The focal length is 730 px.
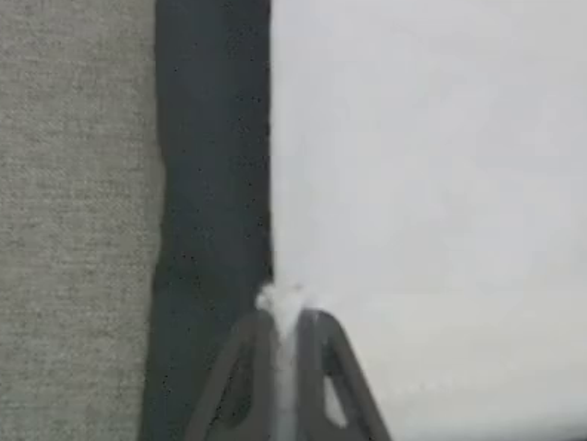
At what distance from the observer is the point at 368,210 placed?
162 mm

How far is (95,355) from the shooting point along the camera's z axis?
13.7 cm

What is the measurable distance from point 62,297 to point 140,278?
1.6cm

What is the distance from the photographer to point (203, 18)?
0.19 metres

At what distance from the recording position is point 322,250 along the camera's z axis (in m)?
0.15

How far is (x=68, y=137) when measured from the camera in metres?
0.17

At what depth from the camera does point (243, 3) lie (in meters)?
0.20

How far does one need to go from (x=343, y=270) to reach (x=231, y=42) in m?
0.07

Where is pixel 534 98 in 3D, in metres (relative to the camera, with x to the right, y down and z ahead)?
(0.061, -0.031, 0.195)

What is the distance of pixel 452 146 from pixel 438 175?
11 mm

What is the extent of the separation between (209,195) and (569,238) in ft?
0.27

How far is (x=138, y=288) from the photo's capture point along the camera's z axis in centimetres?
14.8

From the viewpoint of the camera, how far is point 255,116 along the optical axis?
0.576 feet

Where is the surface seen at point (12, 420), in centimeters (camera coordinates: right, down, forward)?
(-5.2, 3.6, 12.9)

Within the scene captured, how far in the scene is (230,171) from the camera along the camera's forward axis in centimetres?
16.4

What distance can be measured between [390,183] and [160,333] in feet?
0.20

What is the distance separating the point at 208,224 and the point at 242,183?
0.55 inches

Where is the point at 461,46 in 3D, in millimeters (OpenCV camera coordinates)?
(44, -46, 201)
